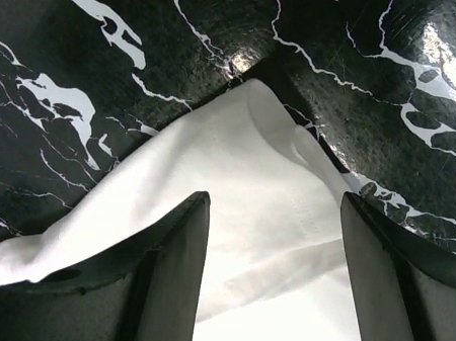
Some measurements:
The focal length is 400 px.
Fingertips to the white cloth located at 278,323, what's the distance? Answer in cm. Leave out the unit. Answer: 14.6
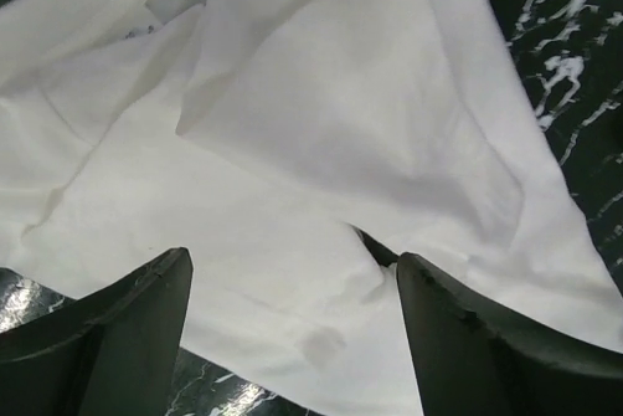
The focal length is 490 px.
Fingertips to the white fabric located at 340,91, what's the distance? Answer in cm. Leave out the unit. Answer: 9.3
